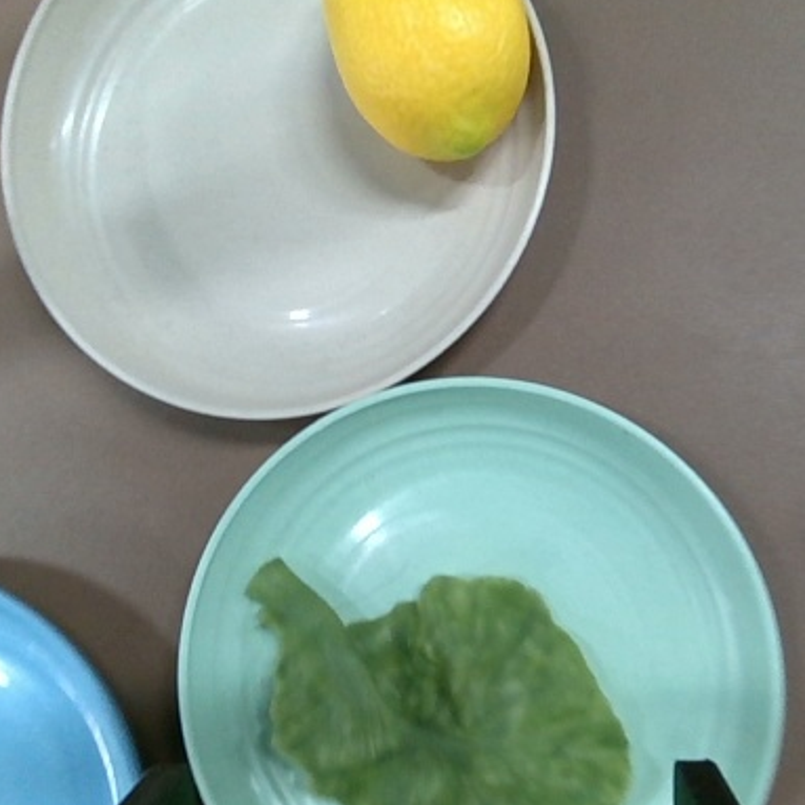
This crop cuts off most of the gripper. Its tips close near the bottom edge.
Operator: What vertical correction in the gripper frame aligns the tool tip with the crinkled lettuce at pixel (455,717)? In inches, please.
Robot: Move the gripper 1.2 in down.
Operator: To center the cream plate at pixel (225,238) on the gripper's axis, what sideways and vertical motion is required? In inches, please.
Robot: Shift 3.3 in left and 5.2 in up.
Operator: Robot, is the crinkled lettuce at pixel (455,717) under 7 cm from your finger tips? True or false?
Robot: False
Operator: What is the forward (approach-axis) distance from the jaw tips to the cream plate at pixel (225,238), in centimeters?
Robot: The cream plate at pixel (225,238): 15.0 cm.
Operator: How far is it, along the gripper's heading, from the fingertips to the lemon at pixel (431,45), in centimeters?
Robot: It's 9.1 cm.
